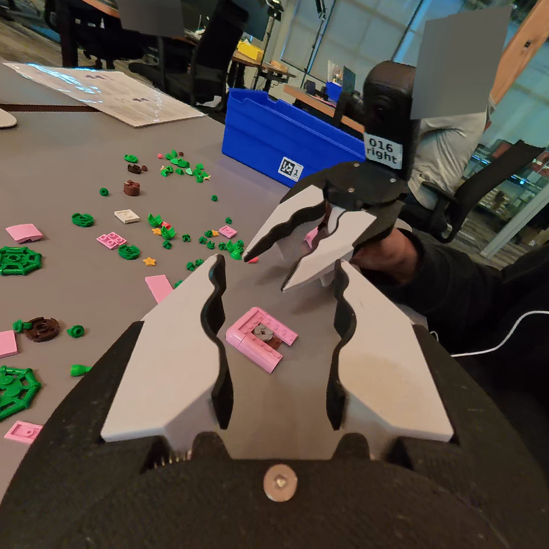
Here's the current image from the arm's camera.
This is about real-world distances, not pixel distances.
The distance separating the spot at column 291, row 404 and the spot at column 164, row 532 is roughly 16.5 centimetres.
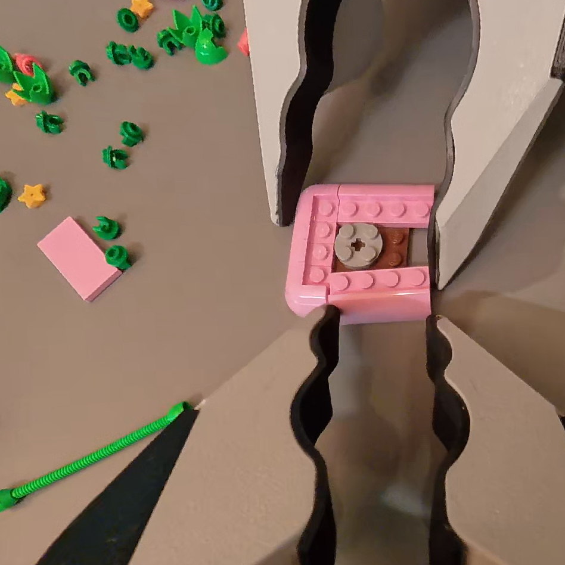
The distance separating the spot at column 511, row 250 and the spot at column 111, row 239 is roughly 14.4 centimetres.
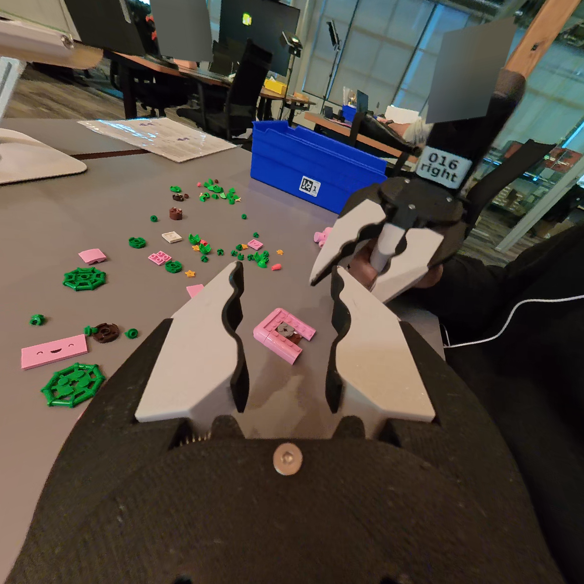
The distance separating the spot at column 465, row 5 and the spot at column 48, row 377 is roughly 709.5 centimetres.
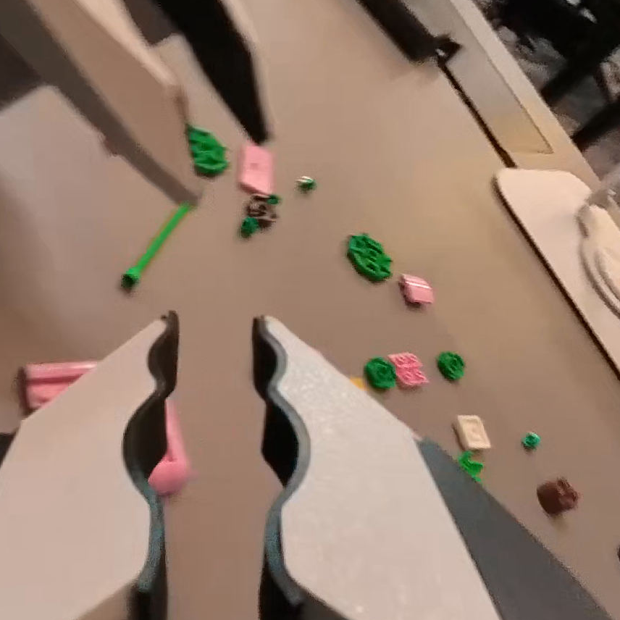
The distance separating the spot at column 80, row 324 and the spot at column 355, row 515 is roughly 14.6 centimetres.
